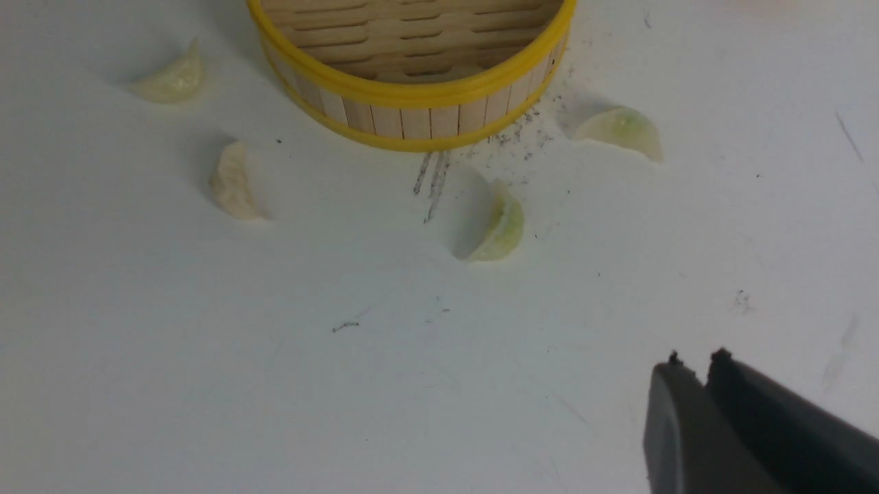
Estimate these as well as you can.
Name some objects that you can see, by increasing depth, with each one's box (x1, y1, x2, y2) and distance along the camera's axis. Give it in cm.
1. pale green dumpling: [466, 180, 524, 261]; 39.2 cm
2. yellow bamboo steamer basket: [248, 0, 575, 152]; 42.1 cm
3. pale green dumpling: [573, 107, 663, 163]; 42.2 cm
4. pale green dumpling: [129, 38, 204, 104]; 44.2 cm

